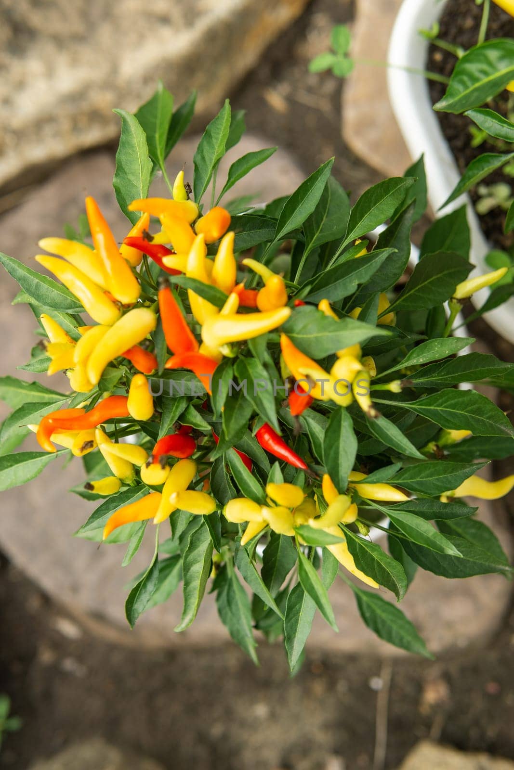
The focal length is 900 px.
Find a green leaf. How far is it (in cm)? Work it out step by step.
Pixel: (131, 165)
Endpoints: (129, 112), (132, 223)
Apparent span = sqrt((132 - 129)^2 + (223 - 112)^2) = 111 px
Actual span ≈ 4.7 cm
Depth = focal length * actual span / apparent span = 900 * 4.7 / 111 = 38.1 cm
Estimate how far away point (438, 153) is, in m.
0.553
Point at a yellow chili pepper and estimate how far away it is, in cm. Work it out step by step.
Pixel: (111, 257)
Endpoints: (86, 198), (131, 303)
Apparent span = sqrt((131 - 86)^2 + (303 - 198)^2) = 114 px
Actual span ≈ 4.2 cm
Depth = focal length * actual span / apparent span = 900 * 4.2 / 114 = 33.2 cm
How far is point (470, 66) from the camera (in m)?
0.328
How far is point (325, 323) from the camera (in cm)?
31.5
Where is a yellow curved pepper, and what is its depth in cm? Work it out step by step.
Pixel: (82, 289)
Endpoints: (38, 254), (115, 320)
Apparent span = sqrt((115 - 38)^2 + (320 - 254)^2) = 101 px
Actual span ≈ 3.8 cm
Depth = focal length * actual span / apparent span = 900 * 3.8 / 101 = 33.9 cm
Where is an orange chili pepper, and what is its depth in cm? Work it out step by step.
Pixel: (175, 323)
Endpoints: (162, 284), (186, 352)
Apparent span = sqrt((186 - 162)^2 + (352 - 284)^2) = 72 px
Actual span ≈ 2.6 cm
Depth = focal length * actual span / apparent span = 900 * 2.6 / 72 = 32.5 cm
